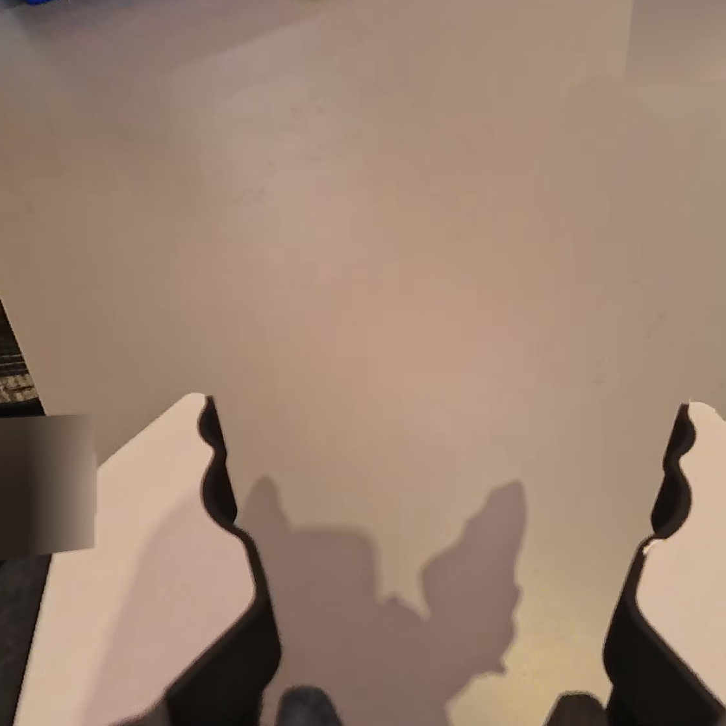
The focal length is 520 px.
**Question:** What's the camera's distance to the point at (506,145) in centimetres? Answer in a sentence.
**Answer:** The point at (506,145) has a depth from the camera of 36.5 cm.

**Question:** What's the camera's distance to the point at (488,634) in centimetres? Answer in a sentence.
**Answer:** The point at (488,634) has a depth from the camera of 22.8 cm.

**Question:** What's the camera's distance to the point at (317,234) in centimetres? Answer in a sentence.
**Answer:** The point at (317,234) has a depth from the camera of 35.1 cm.

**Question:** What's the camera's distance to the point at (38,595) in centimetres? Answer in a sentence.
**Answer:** The point at (38,595) has a depth from the camera of 7.6 cm.

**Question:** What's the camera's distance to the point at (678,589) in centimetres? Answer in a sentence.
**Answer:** The point at (678,589) has a depth from the camera of 6.4 cm.

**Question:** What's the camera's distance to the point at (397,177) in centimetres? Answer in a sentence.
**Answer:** The point at (397,177) has a depth from the camera of 36.4 cm.

